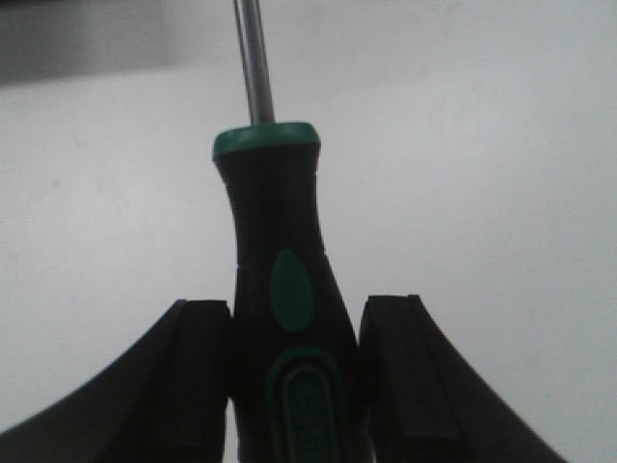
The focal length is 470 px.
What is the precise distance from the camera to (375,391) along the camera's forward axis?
0.090m

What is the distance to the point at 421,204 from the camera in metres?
0.413

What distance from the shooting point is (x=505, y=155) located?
433 mm

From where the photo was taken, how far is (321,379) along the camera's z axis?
96 millimetres

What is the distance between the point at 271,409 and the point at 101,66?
0.428 meters

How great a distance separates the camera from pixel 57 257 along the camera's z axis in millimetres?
382

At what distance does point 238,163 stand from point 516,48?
0.462 metres

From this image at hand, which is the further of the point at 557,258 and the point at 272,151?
the point at 557,258

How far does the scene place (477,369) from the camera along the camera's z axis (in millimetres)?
371

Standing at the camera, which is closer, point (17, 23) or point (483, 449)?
point (483, 449)

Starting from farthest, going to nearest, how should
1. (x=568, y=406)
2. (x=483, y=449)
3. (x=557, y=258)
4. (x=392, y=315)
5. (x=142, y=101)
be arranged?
(x=142, y=101) → (x=557, y=258) → (x=568, y=406) → (x=392, y=315) → (x=483, y=449)

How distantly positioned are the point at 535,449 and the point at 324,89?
41.0 centimetres

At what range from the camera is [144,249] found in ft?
1.273

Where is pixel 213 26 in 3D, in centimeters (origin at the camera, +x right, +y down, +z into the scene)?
(-8.3, -18.0, 46.5)

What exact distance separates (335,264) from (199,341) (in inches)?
12.07

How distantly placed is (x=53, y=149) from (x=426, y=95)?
33.9 centimetres

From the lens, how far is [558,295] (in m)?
0.391

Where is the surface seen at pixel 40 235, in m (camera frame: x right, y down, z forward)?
(-0.209, 0.020, 0.387)

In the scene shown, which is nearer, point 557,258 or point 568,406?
point 568,406

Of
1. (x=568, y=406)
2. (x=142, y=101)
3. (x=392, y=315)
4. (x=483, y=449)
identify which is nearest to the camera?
(x=483, y=449)

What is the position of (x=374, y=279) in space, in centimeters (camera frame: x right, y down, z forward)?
(6.2, 5.6, 39.0)

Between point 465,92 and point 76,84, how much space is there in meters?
0.360

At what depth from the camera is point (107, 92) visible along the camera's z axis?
17.12 inches
